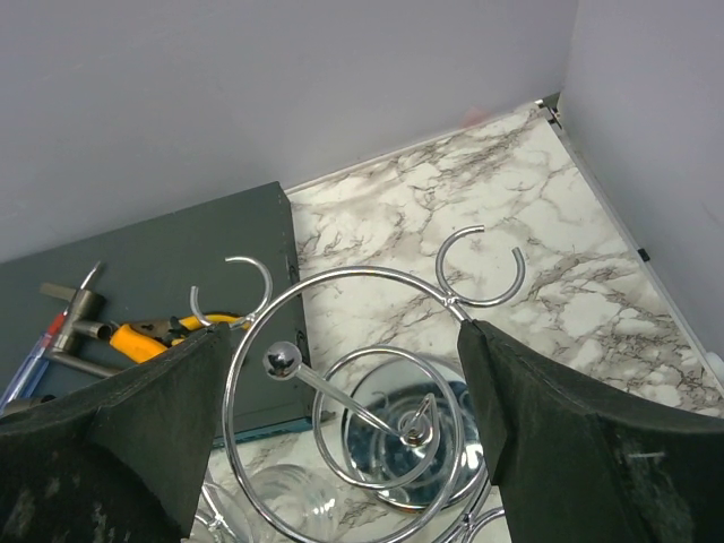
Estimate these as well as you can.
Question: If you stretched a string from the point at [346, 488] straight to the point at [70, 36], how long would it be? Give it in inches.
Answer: approximately 18.7 in

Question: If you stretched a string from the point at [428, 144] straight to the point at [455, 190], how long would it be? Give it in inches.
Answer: approximately 3.3 in

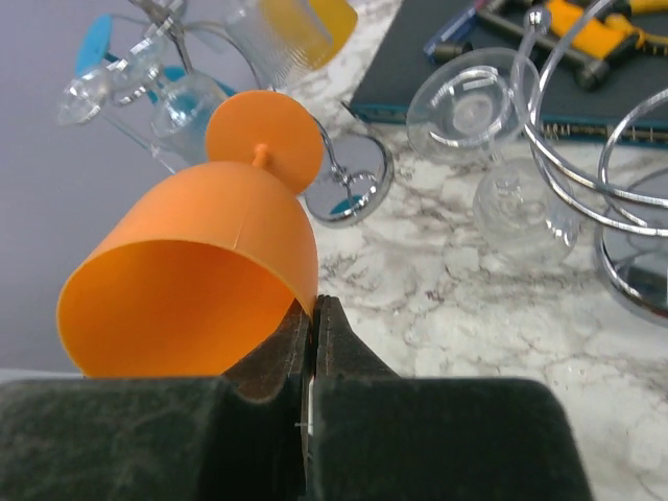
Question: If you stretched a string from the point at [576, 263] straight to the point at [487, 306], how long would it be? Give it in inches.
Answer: approximately 3.7 in

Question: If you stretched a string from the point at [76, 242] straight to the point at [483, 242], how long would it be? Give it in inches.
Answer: approximately 26.2 in

